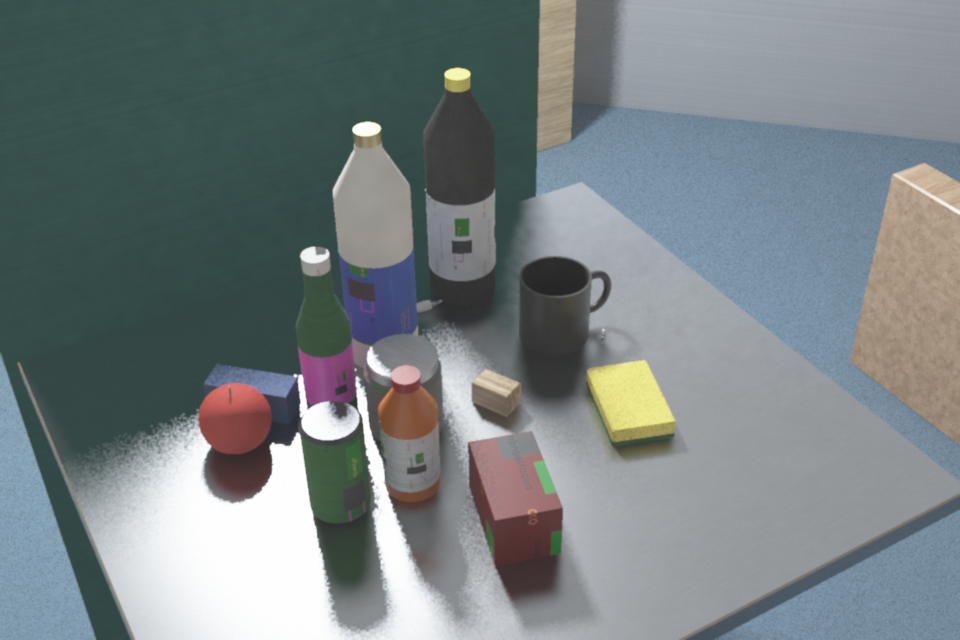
Am I right that the point at <687, 70> is closer to the camera than the sponge near <630, 403>, or not? Return a boolean.
false
depth of the bottle near <324, 336>
Report lengths in cm. Just the number.
128
Let me check the distance from the sponge near <630, 403> to the point at <81, 124>. Report lengths in cm. Just the number.
78
Find the distance between the point at <687, 70> and the bottle near <324, 336>. Report lengths in cm. Just the number.
273
What is the Euclidean distance between the box near <515, 498> and the point at <878, 493>? Report lengths in cm. Just the number.
41
What distance is there between the point at <929, 427> and the point at <527, 543>? Report lengths in cm. Just the number.
174
Which one is less deep in the scene, the point at <81, 124> or the box near <515, 498>?
box near <515, 498>
